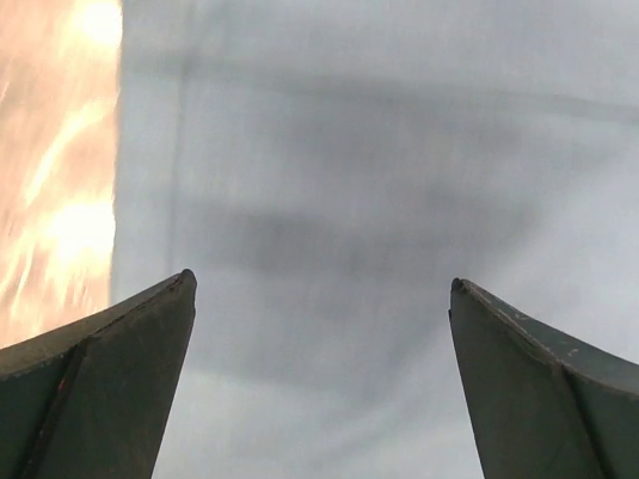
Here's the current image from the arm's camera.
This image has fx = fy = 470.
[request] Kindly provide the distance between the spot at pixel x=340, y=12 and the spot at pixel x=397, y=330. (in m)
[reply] 0.145 meters
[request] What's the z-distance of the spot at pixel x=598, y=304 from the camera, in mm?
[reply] 234 millimeters
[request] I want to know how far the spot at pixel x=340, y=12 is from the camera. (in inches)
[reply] 7.3 inches
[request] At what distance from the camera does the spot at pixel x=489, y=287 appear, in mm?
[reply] 226 millimeters
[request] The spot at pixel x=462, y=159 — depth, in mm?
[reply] 206 millimeters
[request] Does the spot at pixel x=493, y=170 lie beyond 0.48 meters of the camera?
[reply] No
